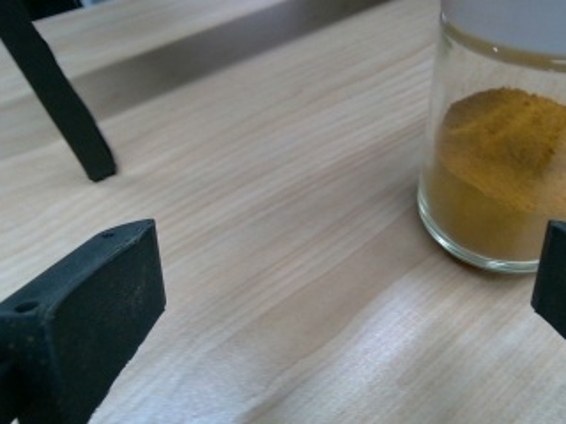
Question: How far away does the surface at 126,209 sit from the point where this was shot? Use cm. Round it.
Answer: 24cm

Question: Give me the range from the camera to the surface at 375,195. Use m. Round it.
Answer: 0.22m

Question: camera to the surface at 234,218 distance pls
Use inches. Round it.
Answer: 9in

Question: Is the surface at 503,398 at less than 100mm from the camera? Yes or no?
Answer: no

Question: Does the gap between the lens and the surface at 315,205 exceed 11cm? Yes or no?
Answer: yes

